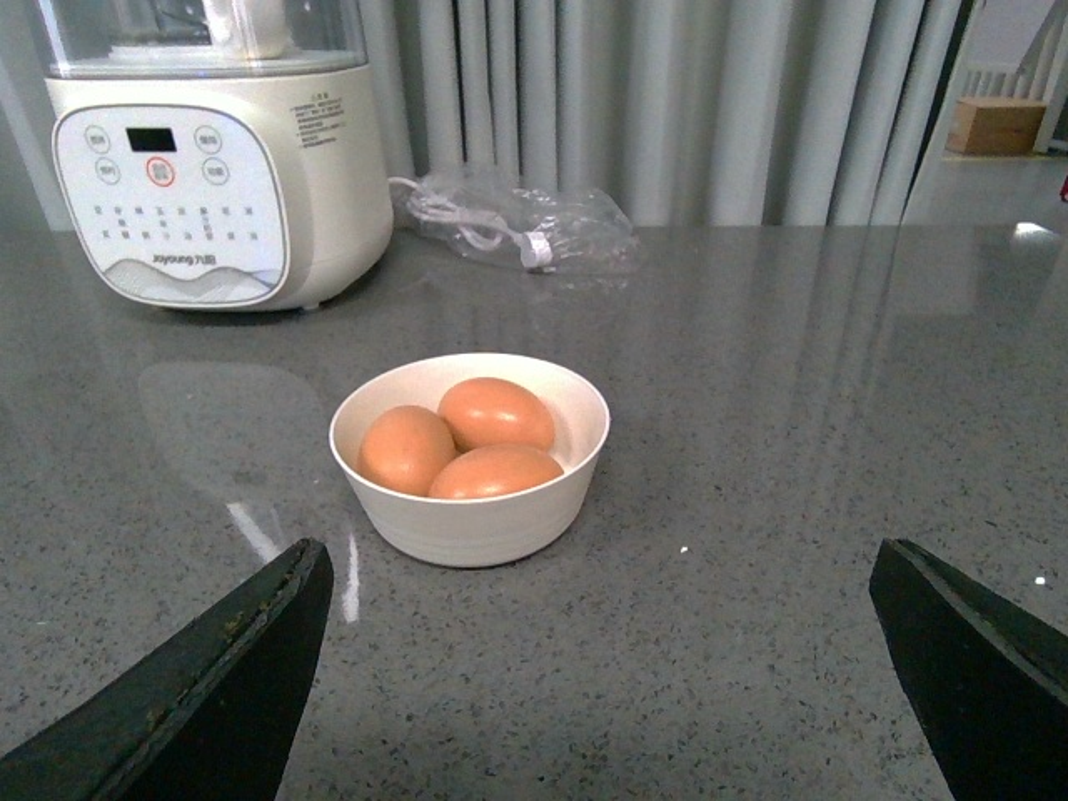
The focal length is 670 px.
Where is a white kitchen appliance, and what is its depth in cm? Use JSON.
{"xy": [217, 146], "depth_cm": 40.6}
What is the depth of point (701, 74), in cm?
65.7
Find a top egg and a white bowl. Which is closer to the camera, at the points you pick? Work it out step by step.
Top egg: at (484, 409), depth ~ 30.2 cm
White bowl: at (479, 533), depth ~ 24.9 cm
Comparison: 24.9 < 30.2
Closer to the camera: white bowl
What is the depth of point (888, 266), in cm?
58.5
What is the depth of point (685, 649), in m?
0.237
